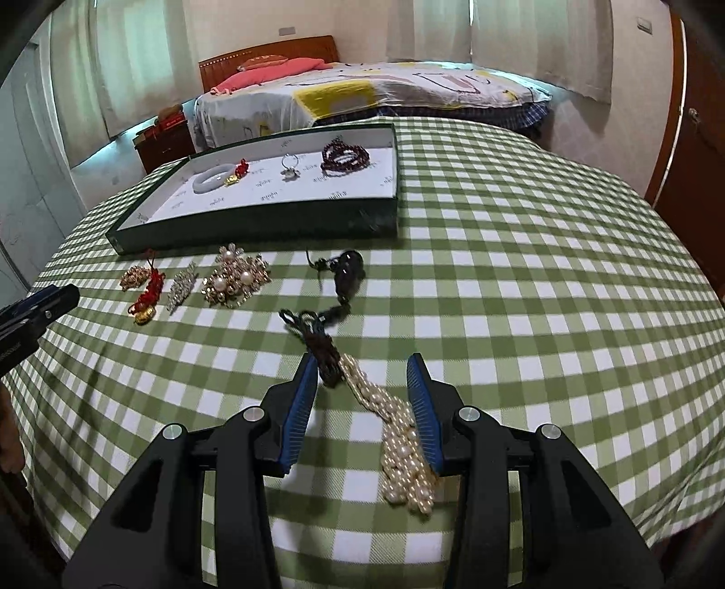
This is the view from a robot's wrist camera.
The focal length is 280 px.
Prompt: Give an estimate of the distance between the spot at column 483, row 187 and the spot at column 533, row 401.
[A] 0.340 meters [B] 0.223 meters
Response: B

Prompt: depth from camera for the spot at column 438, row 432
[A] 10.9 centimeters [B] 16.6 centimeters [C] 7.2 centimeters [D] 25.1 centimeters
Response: C

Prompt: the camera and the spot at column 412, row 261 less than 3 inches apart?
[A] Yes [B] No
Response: B

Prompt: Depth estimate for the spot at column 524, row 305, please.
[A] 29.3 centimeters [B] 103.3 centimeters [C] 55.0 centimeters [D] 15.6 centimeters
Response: D

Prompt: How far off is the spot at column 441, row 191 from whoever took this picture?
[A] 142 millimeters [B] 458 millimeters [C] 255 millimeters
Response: C

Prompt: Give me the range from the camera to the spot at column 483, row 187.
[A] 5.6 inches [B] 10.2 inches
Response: B

